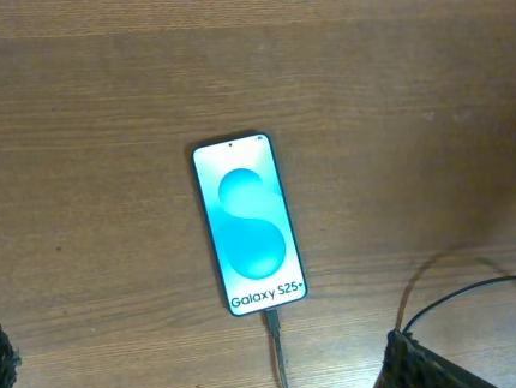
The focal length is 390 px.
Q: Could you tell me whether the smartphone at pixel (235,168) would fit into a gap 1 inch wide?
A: no
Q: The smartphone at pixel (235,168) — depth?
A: 35.8 centimeters
